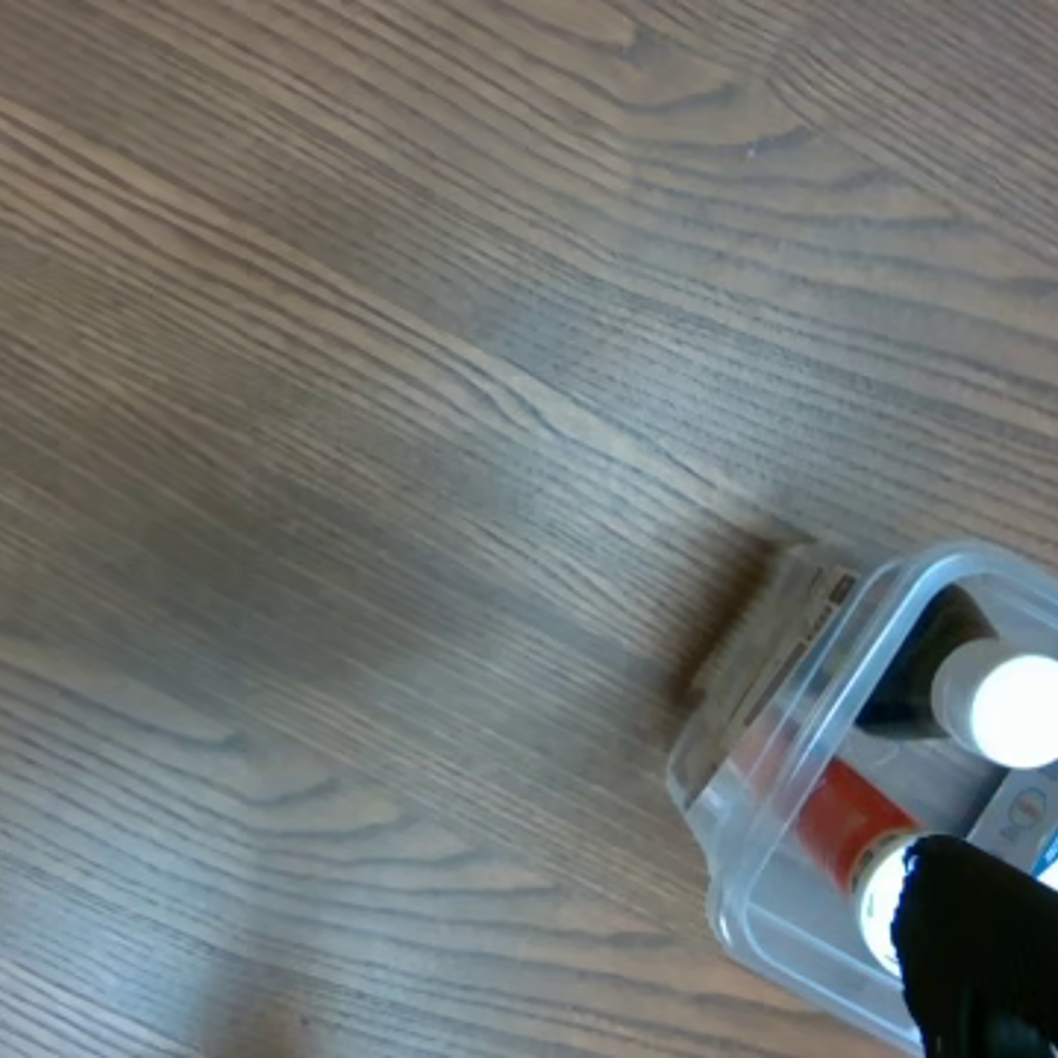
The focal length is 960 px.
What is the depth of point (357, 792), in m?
0.350
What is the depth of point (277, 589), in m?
0.339
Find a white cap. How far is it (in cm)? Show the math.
Position in the image: (1006, 692)
Edge pixels: (982, 755), (1033, 652)
Size in the image = √((1033 − 982)² + (755 − 652)²) = 115 px
True size ≈ 2.9 cm
Depth = focal length × true size / size in the image = 960 × 2.9 / 115 = 24.2 cm
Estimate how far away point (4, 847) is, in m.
0.346
